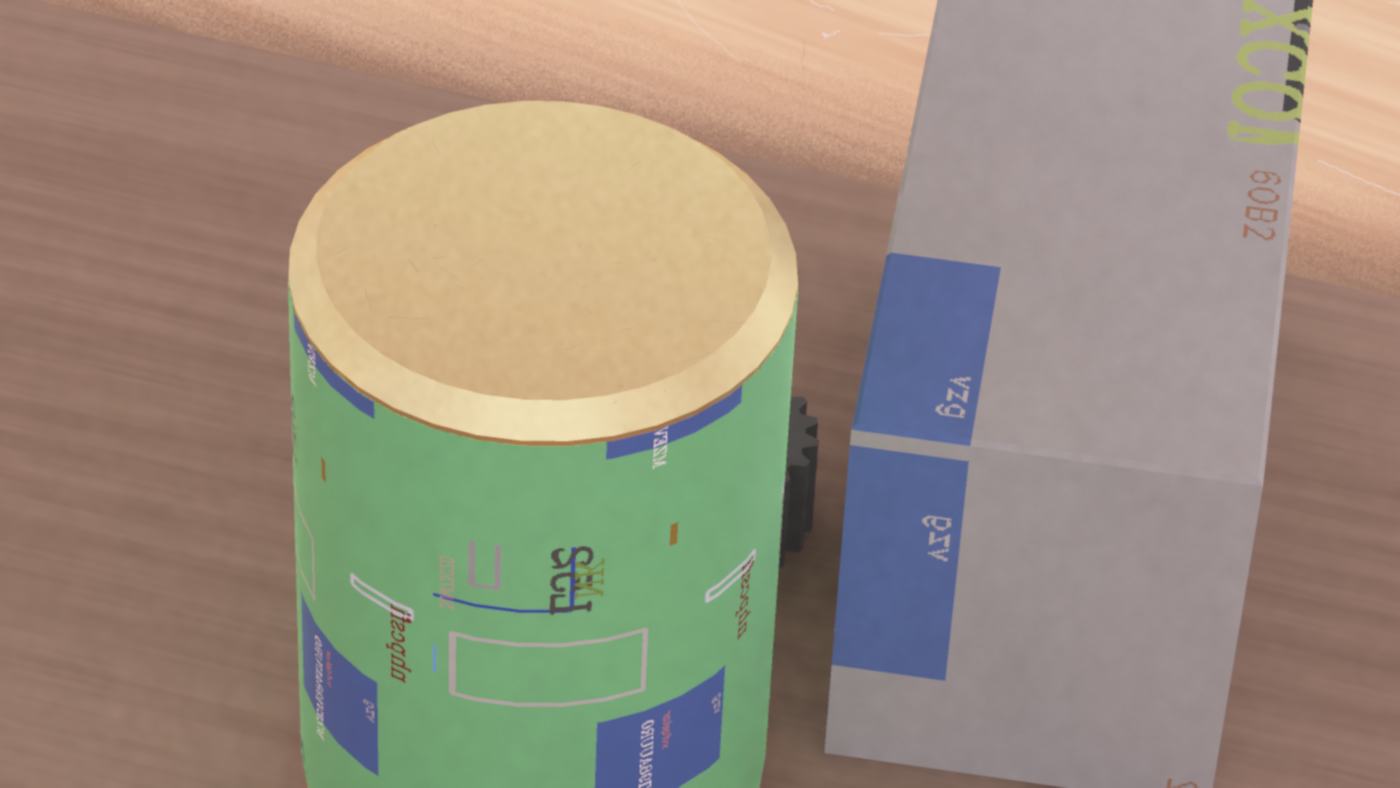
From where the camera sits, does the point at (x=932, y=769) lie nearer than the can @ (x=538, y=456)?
no
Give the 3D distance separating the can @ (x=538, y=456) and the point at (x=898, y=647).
My estimate is 10.2 centimetres.
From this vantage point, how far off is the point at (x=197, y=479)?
It's about 80.2 centimetres away.
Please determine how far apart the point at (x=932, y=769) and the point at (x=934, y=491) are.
Roughly 6.2 centimetres.
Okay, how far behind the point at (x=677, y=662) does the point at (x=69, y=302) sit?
13.6 centimetres more distance.
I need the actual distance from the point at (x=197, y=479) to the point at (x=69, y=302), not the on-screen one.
Around 5.1 centimetres, point to point.
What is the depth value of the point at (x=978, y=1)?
Its depth is about 78.8 centimetres.
